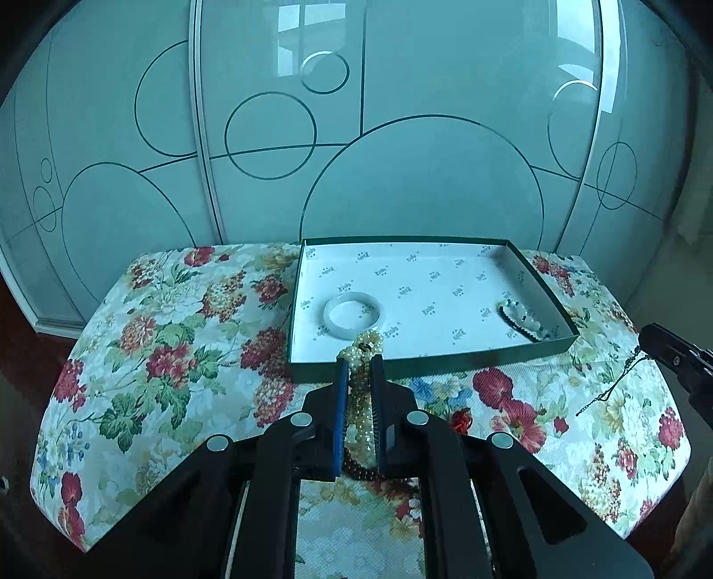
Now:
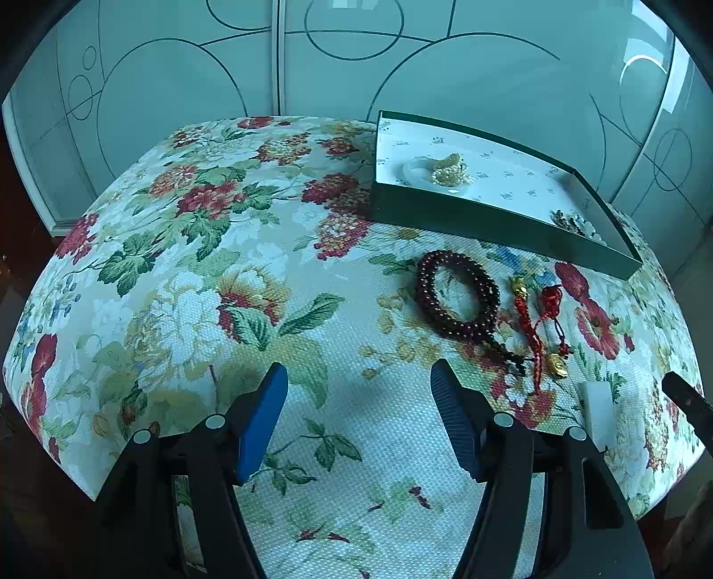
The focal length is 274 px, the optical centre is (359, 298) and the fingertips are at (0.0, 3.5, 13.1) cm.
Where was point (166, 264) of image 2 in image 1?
[151, 429]
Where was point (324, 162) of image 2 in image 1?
[257, 314]
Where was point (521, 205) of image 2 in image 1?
[442, 319]
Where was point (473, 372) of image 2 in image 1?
[380, 503]
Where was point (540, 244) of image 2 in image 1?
[456, 364]
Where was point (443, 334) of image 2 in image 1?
[355, 478]
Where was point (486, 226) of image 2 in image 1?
[394, 372]
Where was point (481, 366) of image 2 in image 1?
[387, 497]
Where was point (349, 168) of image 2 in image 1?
[278, 318]
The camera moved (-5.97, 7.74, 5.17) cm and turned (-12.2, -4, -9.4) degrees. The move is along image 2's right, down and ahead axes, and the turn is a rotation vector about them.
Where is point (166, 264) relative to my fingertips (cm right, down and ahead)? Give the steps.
Same point in image 1: (151, 429)
Lens distortion: too large to triangulate
Depth ≈ 16.9 cm
Right of the camera ≈ -14.6 cm
Down from the camera ≈ -2.5 cm
From the fingertips = (right, down, depth) - fingertips = (-14.6, -2.5, 16.9) - (0.0, 3.5, 13.1) = (-14.6, -6.0, 3.8) cm
Between the fingers? no
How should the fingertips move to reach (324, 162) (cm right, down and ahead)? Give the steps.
Same point in image 1: (257, 314)
Lens distortion: too large to triangulate
Depth ≈ 26.1 cm
Right of the camera ≈ -3.7 cm
Down from the camera ≈ -14.2 cm
From the fingertips = (right, down, depth) - fingertips = (-3.7, -14.2, 26.1) - (0.0, 3.5, 13.1) = (-3.7, -17.7, 13.0) cm
Between the fingers? no
